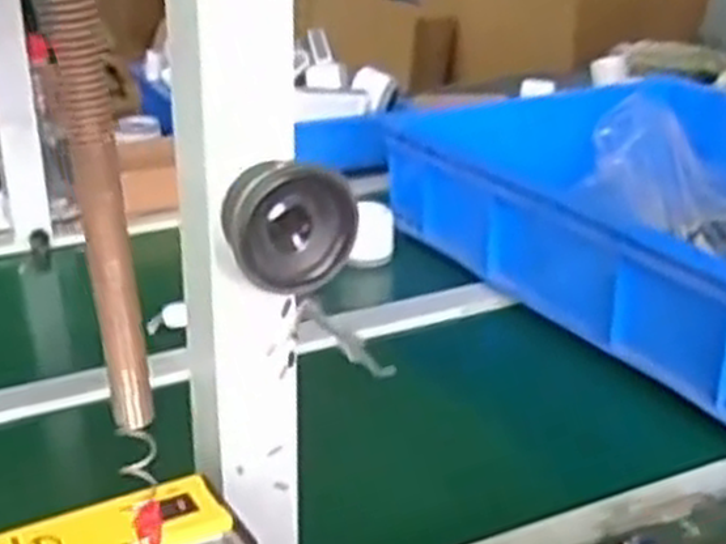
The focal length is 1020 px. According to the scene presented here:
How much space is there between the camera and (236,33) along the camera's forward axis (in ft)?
1.35

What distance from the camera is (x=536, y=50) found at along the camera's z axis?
2602mm

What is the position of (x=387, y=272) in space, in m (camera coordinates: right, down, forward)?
(0.025, 0.004, 1.080)

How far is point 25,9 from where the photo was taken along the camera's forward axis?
3.502 ft

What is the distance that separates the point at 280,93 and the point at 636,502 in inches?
15.11

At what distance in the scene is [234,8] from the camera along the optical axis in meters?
0.41

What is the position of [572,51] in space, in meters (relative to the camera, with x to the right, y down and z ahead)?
(0.498, -0.519, 2.530)

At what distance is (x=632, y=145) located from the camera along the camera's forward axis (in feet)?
3.43

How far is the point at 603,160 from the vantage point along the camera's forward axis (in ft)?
3.37

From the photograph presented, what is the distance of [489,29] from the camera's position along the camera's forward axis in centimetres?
264.3

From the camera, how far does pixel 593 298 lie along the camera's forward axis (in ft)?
2.80

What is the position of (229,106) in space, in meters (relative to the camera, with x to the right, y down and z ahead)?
(-0.054, -0.065, 0.417)

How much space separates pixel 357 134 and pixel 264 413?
0.68 meters

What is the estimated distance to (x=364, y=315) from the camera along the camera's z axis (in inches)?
38.14

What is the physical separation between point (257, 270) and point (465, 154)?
0.64 meters
